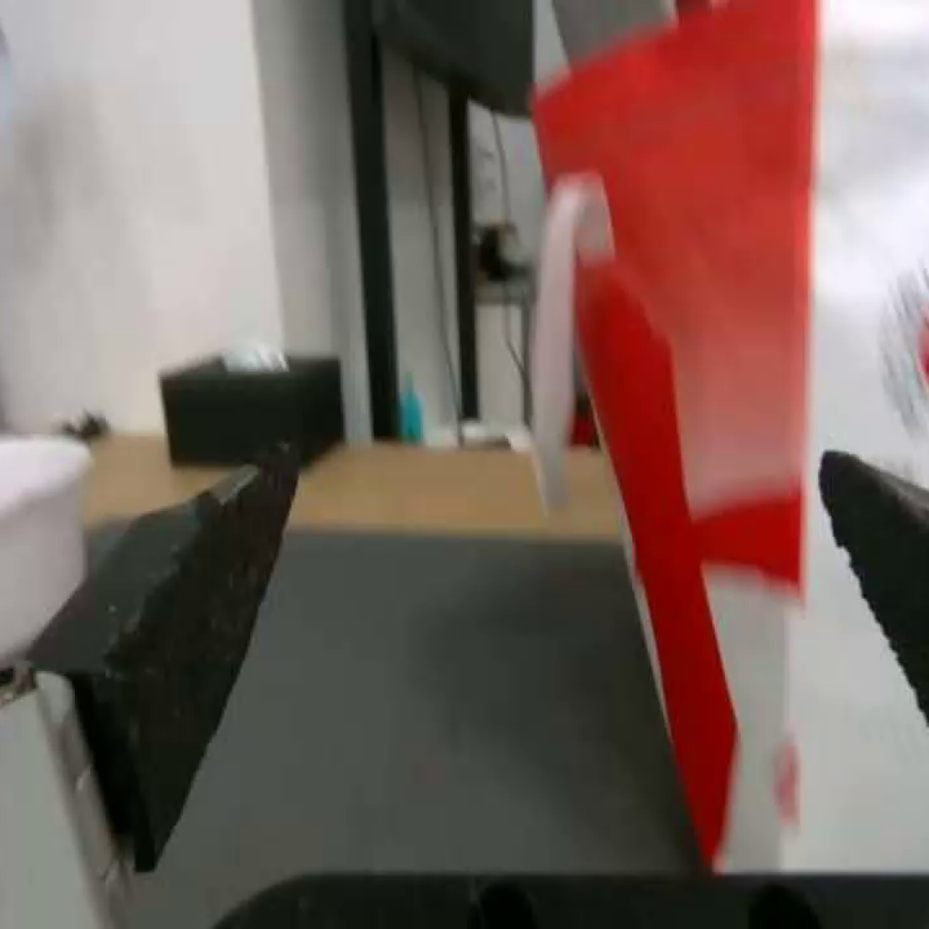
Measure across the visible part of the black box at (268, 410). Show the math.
Real span ≈ 22.6 cm
Opposite edges: (164, 410), (342, 410)
Span in pixels = 342 − 164 = 178 px
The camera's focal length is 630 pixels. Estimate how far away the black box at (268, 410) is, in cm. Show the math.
Distance from the camera = focal length × real span / span in pixels = 630 × 22.6 / 178 = 80.0 cm
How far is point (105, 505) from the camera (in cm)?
73.6
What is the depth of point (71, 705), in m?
0.07
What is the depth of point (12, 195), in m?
0.95
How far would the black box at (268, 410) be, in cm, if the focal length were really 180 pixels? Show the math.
Distance from the camera = focal length × real span / span in pixels = 180 × 22.6 / 178 = 22.9 cm
